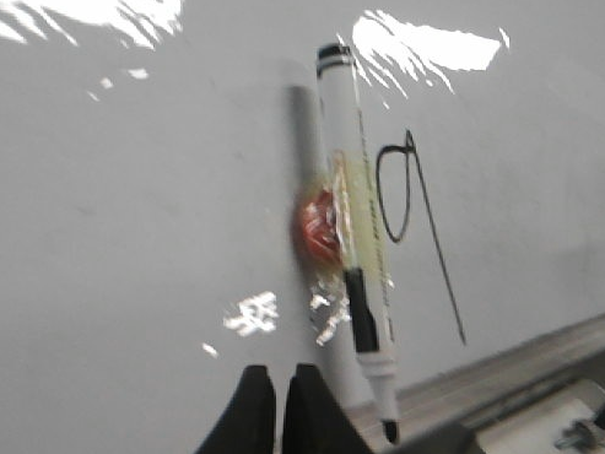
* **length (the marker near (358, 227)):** 15cm.
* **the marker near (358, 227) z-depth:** 21cm.
